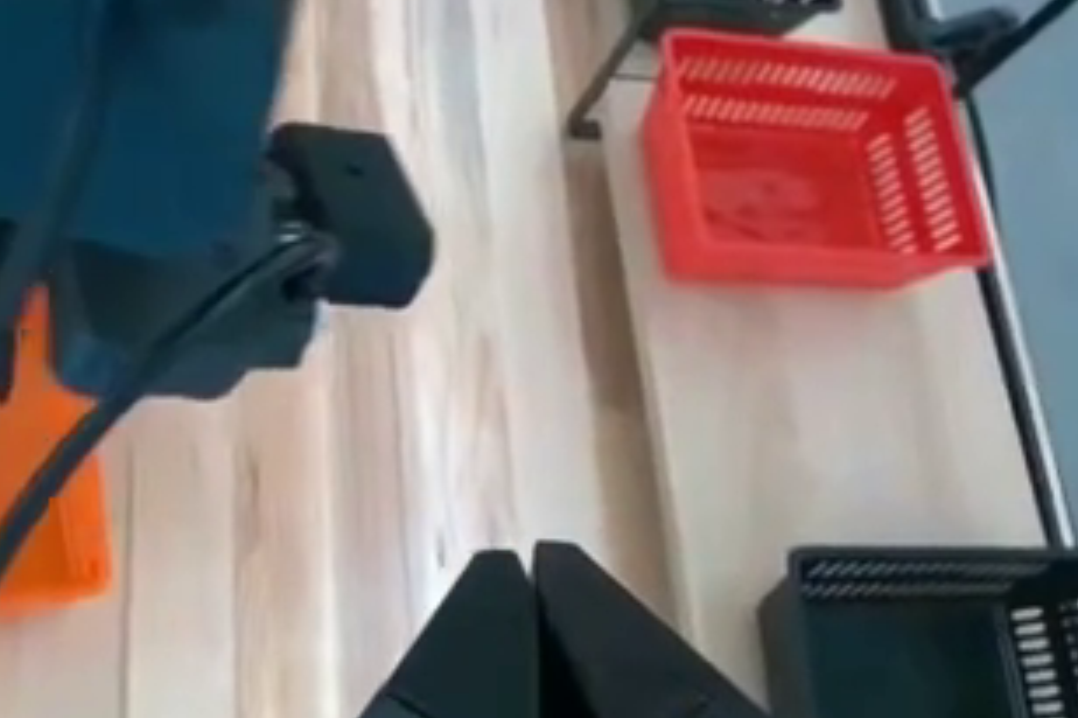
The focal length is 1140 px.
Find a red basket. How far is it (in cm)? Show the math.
Position in the image: (799, 134)
Edge pixels: (644, 155), (970, 164)
Apparent size = √((970 − 644)² + (164 − 155)²) = 326 px
Real size ≈ 15.9 cm
Distance = focal length × real size ÷ apparent size = 1140 × 15.9 ÷ 326 = 55.6 cm
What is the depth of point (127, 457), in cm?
50.2
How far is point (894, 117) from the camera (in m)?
0.579
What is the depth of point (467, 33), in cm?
62.6
